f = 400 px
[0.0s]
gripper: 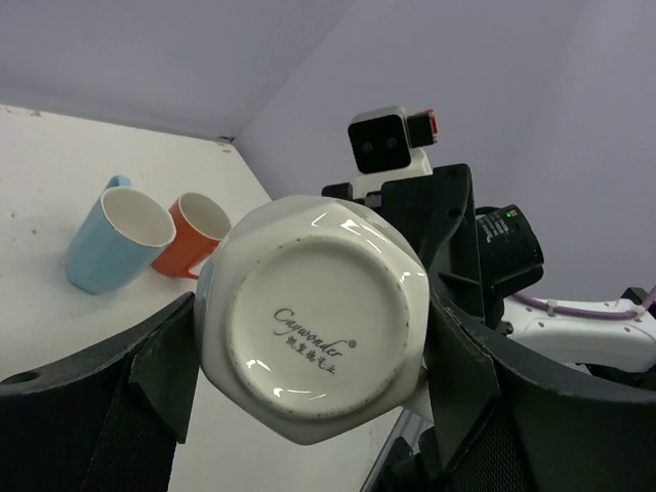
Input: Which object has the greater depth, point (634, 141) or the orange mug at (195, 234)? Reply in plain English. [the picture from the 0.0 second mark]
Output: From the camera's viewpoint, the farther of point (634, 141) and the orange mug at (195, 234) is point (634, 141).
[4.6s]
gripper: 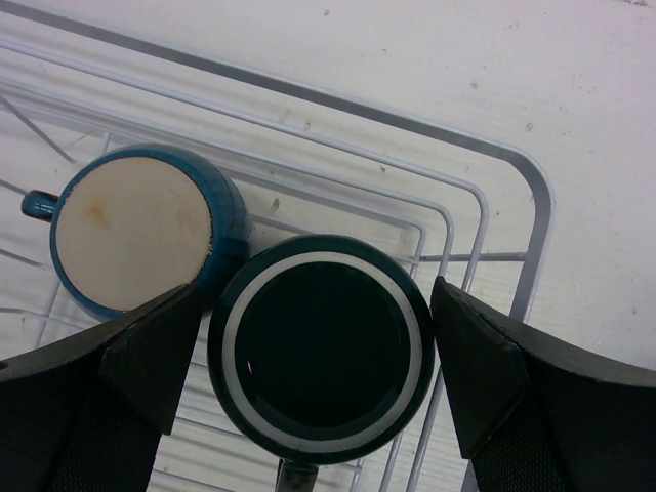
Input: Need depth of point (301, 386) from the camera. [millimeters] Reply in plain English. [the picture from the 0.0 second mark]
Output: The z-distance from the camera to point (301, 386) is 103 millimeters.
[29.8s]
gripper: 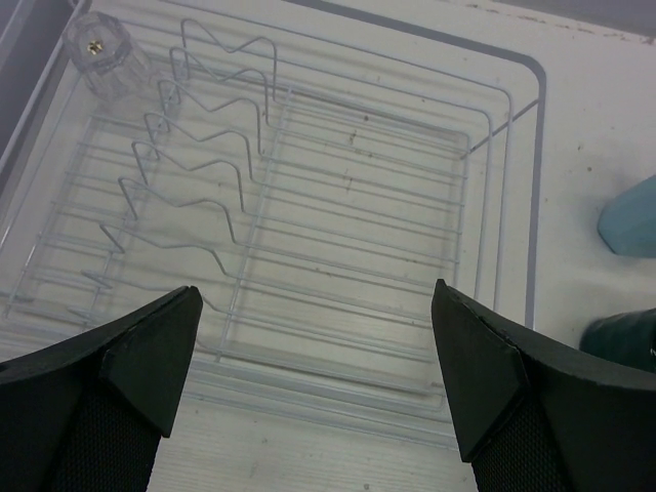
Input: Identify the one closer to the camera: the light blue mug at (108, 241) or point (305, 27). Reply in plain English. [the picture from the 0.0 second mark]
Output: Depth-wise, of the light blue mug at (108, 241) and point (305, 27), the nearer is the light blue mug at (108, 241).
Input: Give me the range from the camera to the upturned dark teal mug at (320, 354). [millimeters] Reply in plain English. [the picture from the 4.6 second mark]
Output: Seen from the camera, the upturned dark teal mug at (320, 354) lies at a depth of 135 millimeters.
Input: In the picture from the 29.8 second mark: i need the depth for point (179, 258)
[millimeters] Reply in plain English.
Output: Point (179, 258) appears at a camera distance of 361 millimeters.
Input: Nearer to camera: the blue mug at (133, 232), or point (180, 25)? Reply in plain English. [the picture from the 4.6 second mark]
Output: Between the blue mug at (133, 232) and point (180, 25), the one more in the foreground is the blue mug at (133, 232).
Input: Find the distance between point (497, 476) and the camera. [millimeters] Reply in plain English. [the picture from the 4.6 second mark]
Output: The range from the camera to point (497, 476) is 88 millimeters.
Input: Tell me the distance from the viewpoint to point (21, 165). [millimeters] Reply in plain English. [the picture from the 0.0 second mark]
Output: The depth of point (21, 165) is 482 millimeters.
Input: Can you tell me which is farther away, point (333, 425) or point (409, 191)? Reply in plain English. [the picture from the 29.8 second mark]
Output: Of point (333, 425) and point (409, 191), the one sitting further away is point (409, 191).
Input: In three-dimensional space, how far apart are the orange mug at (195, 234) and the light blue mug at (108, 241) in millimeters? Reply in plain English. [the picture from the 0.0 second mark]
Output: The segment joining the orange mug at (195, 234) and the light blue mug at (108, 241) has a length of 117 millimeters.
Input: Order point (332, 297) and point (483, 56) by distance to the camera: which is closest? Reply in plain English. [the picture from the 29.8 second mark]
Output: Of point (332, 297) and point (483, 56), the shallower in depth is point (332, 297).
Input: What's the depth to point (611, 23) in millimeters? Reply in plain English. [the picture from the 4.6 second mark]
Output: The distance from the camera to point (611, 23) is 257 millimeters.
